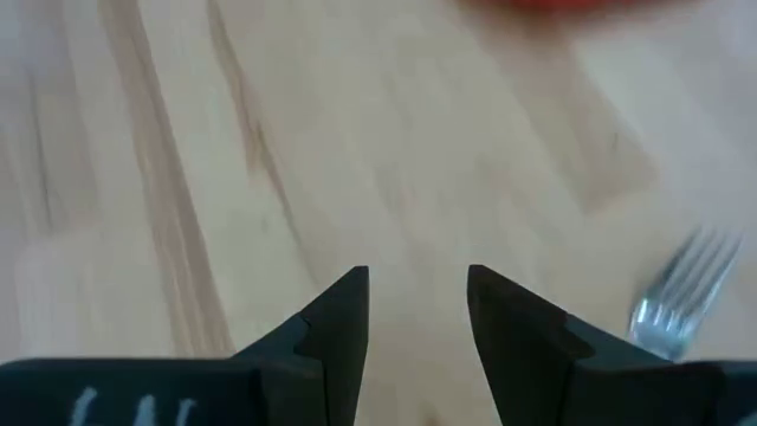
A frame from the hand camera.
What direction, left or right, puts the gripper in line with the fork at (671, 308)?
right

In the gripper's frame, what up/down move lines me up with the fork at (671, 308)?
down: 1.9 in

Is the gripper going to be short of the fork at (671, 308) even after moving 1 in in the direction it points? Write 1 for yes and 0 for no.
1

